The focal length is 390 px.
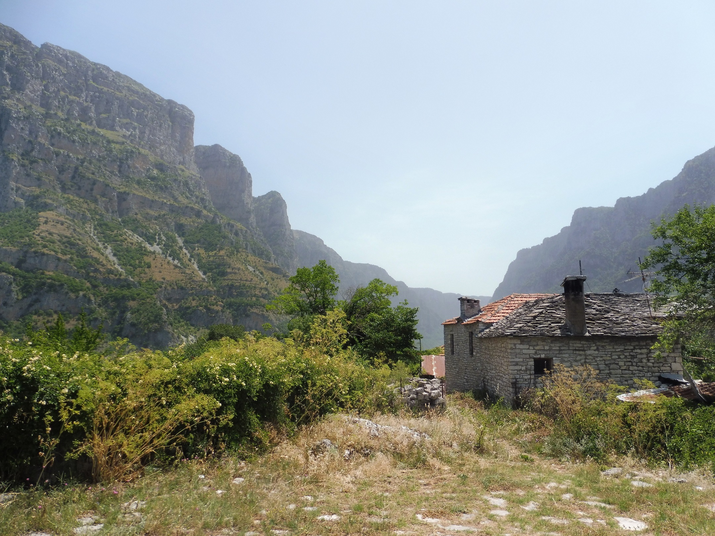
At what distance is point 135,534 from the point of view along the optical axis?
3742mm

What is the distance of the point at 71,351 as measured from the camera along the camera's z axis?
24.1 ft

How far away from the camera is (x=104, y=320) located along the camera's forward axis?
214 ft

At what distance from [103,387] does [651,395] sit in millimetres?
12183

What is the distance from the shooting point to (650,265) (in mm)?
13508

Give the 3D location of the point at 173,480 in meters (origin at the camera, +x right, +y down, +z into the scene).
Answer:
(-2.52, 2.92, 5.30)

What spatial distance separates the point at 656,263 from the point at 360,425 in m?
12.3

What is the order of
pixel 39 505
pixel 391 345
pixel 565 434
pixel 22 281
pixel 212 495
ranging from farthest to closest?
pixel 22 281 → pixel 391 345 → pixel 565 434 → pixel 212 495 → pixel 39 505

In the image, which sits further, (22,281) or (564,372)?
(22,281)

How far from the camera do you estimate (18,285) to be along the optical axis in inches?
2638

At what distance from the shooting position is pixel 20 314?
216 ft

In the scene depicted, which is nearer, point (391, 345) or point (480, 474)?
point (480, 474)

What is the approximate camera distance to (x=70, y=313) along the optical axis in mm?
64438

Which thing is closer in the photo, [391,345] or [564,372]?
[564,372]

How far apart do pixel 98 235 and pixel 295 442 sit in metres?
88.1

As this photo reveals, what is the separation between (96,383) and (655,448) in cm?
978

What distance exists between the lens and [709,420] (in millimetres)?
7395

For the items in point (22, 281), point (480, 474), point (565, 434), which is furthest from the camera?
point (22, 281)

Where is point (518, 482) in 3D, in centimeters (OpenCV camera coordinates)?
(262, 349, 628)

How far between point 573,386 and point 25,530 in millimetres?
11481

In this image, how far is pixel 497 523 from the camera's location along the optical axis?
4.54 metres

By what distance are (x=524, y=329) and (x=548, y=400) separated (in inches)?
127

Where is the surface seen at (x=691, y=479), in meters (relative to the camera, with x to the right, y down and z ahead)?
(5.25, 3.33, 6.06)
